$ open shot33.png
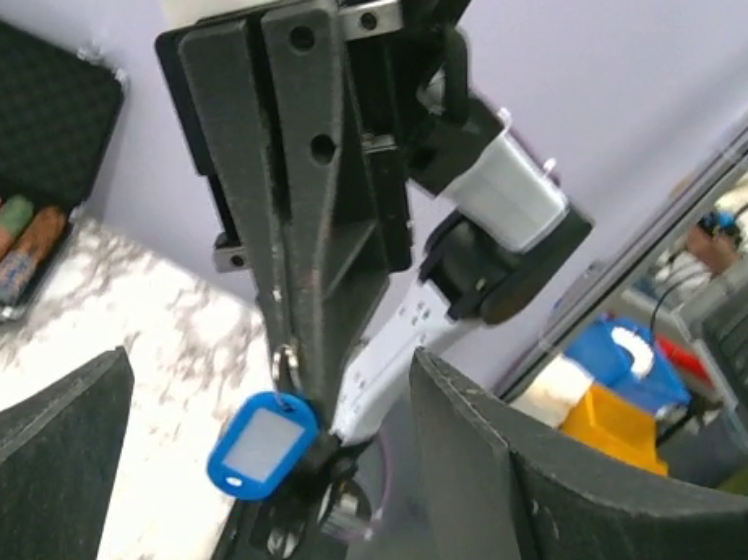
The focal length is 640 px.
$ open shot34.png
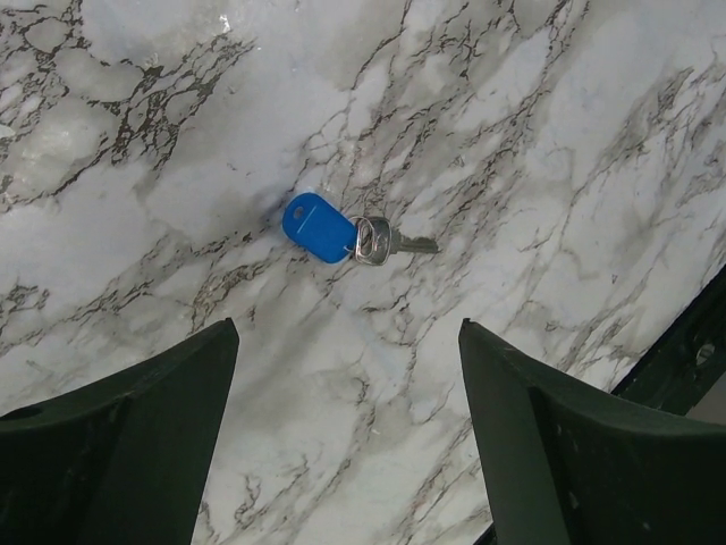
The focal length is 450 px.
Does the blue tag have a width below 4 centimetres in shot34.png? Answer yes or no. Yes.
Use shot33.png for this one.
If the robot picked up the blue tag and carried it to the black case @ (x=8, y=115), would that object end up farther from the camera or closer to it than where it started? farther
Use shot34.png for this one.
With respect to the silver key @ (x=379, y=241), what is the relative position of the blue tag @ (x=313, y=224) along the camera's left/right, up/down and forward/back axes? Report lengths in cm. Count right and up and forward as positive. (-3.0, 0.5, -3.3)
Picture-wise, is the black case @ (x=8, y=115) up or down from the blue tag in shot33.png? up
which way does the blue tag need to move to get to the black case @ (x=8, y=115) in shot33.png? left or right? left
